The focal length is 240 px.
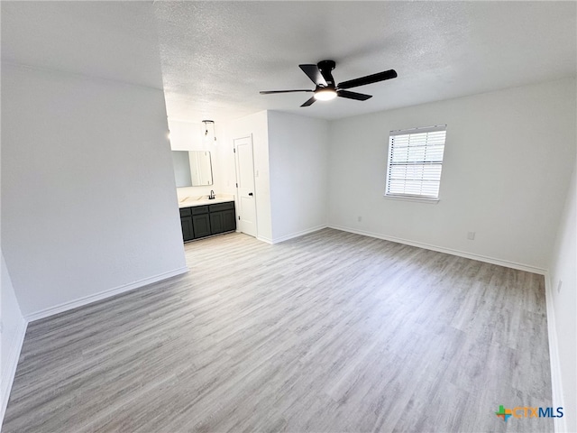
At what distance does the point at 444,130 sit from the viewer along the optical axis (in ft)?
12.4

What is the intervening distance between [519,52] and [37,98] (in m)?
4.48

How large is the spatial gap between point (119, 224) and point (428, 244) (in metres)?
4.73

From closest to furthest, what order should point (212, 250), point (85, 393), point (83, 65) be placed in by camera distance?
point (85, 393)
point (83, 65)
point (212, 250)

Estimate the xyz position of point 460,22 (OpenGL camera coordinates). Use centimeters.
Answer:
(121, 137, -168)

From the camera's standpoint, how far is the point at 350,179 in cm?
521

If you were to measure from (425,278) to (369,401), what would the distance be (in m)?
2.10

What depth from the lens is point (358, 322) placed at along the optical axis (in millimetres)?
2326

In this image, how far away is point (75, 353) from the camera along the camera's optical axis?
6.64 feet

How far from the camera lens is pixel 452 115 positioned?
368 centimetres

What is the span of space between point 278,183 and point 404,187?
237 centimetres

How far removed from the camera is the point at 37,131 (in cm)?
230

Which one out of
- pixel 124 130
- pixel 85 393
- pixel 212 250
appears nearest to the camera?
pixel 85 393

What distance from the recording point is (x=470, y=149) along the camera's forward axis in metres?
3.59

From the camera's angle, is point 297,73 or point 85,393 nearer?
point 85,393

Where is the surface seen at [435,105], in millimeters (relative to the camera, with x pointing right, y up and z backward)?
(2353, 1788, -3828)

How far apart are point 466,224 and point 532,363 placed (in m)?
2.39

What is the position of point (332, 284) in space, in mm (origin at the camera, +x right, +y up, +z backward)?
(562, -874, -3062)

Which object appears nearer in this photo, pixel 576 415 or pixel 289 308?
pixel 576 415

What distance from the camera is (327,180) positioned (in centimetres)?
564

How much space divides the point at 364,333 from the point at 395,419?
0.75m

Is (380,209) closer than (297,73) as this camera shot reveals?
No

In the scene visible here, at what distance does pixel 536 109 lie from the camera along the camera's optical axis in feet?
9.85
